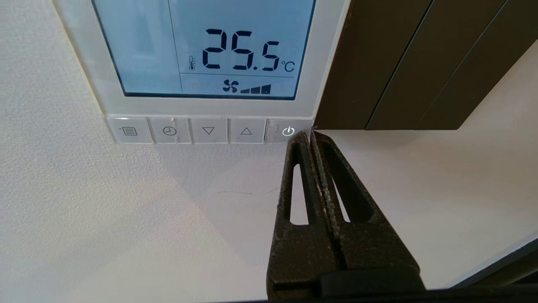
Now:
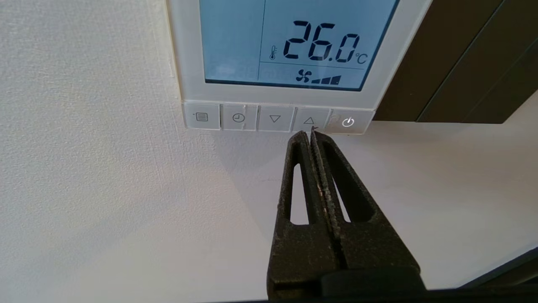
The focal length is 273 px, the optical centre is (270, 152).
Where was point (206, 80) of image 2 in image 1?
[125, 93]
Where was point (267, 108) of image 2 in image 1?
[198, 120]
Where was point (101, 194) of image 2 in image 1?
[48, 210]
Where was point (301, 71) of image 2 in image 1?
[226, 81]
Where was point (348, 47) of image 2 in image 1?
[271, 55]
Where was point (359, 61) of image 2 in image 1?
[287, 69]
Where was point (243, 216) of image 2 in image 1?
[206, 228]
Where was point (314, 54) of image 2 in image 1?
[236, 63]
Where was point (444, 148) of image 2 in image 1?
[405, 154]
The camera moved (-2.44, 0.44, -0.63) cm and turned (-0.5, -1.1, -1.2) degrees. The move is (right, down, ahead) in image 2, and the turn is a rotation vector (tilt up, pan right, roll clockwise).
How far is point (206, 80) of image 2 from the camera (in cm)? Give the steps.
In image 1: (125, 93)
Lens distortion: small
With the camera's turn undone = (125, 93) rotated by (0.5, 1.1, 1.2) degrees = (133, 88)
Shift in x = 133 - 206 = -73 px
Pixels from centre = 133 - 270 = -137 px
Depth = (focal length · move right - pixels from centre · move ahead) / shift = (273 · (-2.44) - (-137) · (-0.63)) / (-73) = (-666.12 - 86.31) / (-73) = -752.43 / (-73) = 10.3 cm
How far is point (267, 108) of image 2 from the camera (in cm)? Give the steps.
In image 1: (198, 120)
Lens distortion: small
With the camera's turn undone = (198, 120) rotated by (0.5, 1.1, 1.2) degrees = (204, 116)
Shift in x = 204 - 267 = -63 px
Pixels from centre = 204 - 270 = -66 px
Depth = (focal length · move right - pixels from centre · move ahead) / shift = (273 · (-2.44) - (-66) · (-0.63)) / (-63) = (-666.12 - 41.58) / (-63) = -707.7 / (-63) = 11.2 cm
